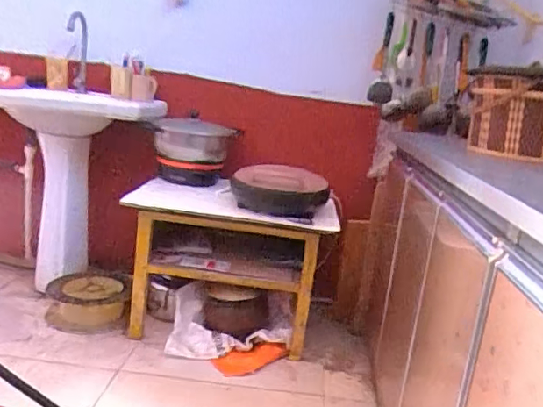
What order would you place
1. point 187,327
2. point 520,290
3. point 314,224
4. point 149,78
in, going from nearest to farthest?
1. point 520,290
2. point 314,224
3. point 187,327
4. point 149,78

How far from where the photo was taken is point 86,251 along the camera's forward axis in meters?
2.03

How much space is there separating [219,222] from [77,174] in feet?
2.22

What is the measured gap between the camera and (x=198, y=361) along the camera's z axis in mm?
1670

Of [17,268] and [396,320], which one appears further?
[17,268]

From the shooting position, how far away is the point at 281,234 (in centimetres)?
163.9

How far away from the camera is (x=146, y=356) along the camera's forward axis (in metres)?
1.69

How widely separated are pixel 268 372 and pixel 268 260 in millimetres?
361

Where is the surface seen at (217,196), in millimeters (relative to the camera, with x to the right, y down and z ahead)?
(-194, -27, 1877)

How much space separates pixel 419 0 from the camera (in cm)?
184.8

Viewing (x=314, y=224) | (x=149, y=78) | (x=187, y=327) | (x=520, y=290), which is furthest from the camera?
(x=149, y=78)

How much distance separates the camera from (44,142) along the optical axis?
6.327 feet

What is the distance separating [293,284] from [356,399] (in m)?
0.41

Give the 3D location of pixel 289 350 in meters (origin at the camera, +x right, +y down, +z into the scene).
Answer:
(0.062, 0.515, 1.783)

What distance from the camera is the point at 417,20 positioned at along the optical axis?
6.491 ft

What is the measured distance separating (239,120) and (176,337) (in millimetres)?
1122

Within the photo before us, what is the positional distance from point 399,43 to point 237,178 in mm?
1016

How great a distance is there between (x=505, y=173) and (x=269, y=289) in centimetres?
84.8

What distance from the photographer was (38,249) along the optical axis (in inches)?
82.54

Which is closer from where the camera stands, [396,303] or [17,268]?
[396,303]

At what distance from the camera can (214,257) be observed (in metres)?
1.78

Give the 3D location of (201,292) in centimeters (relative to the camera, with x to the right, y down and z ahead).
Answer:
(-25.2, 32.1, 185.3)

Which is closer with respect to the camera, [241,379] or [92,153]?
[241,379]
